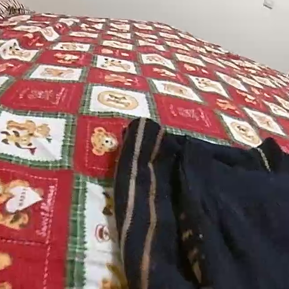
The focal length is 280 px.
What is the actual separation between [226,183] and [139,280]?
132mm

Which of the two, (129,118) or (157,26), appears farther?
(157,26)

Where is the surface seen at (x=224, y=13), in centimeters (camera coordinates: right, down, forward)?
(63.3, -103.4, 188.4)

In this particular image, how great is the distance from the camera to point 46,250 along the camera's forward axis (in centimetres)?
15.5

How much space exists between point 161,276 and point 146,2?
193.4cm

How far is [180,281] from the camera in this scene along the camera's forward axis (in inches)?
5.13

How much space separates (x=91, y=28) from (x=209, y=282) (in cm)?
84.9

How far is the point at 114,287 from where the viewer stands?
0.481 feet

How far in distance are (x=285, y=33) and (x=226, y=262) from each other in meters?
2.45

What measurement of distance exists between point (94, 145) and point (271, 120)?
16.08 inches

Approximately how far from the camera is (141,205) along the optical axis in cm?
19.2

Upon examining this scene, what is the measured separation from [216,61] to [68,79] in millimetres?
588

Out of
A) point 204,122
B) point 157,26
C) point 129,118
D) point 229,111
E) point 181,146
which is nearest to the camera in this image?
point 181,146

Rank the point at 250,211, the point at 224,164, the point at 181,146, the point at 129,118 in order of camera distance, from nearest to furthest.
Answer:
the point at 250,211, the point at 181,146, the point at 224,164, the point at 129,118

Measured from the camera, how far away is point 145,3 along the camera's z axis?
174.2 centimetres

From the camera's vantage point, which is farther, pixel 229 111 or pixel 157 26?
pixel 157 26

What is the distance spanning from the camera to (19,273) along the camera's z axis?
135 millimetres

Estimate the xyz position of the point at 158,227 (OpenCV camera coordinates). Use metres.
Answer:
(0.010, 0.054, 0.175)

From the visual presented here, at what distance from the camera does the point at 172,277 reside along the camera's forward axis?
0.434 feet

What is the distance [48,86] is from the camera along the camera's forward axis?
354 millimetres

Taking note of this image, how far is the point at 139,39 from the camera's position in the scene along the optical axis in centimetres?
81.1

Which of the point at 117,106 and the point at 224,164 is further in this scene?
the point at 117,106

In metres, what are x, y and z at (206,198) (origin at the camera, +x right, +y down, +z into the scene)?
(0.050, 0.041, 0.213)
